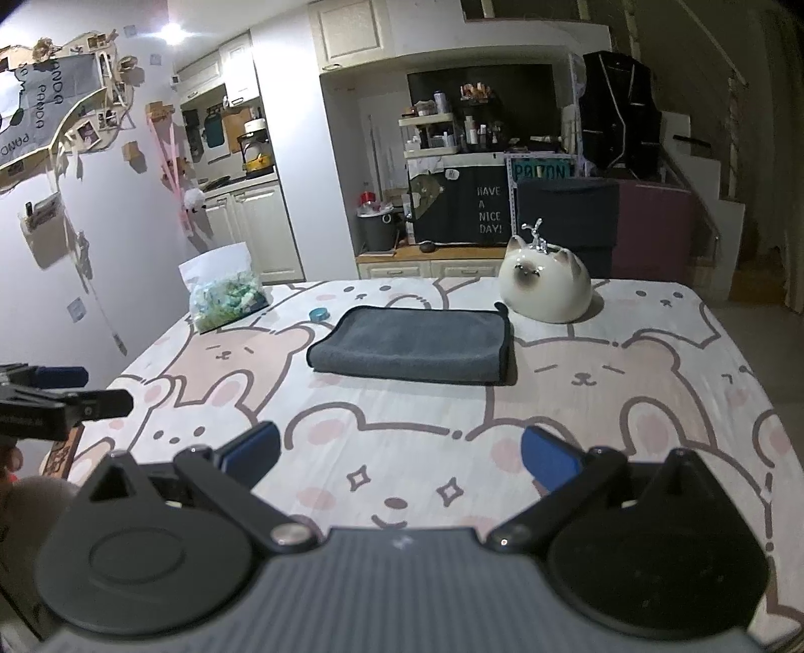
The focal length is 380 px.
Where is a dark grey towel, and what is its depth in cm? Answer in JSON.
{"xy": [381, 343], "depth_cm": 59.6}
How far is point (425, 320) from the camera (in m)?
0.639
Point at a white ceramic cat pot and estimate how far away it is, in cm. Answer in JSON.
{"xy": [545, 282], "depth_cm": 56.5}
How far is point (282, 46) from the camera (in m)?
1.685
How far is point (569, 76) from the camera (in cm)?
161.6
